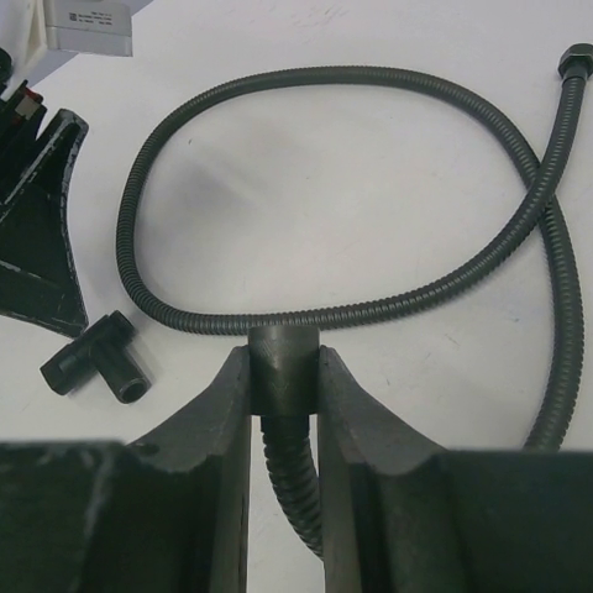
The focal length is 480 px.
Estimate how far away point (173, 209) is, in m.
0.399
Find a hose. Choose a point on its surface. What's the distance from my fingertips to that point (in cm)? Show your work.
Where the fingertips would meet: at (288, 360), depth ≈ 14.9 cm
Hose: at (293, 475), depth ≈ 13.7 cm
Forward = object depth - fingertip depth = 13.7 - 14.9 = -1.2 cm
Right of the fingertips ≈ 0.2 cm
Down from the fingertips ≈ 3.1 cm
Total distance = √(forward² + right² + down²) = √((-1.2)² + 0.2² + 3.1²) = 3.3 cm
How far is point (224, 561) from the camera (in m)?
0.071
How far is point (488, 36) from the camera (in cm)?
40.1
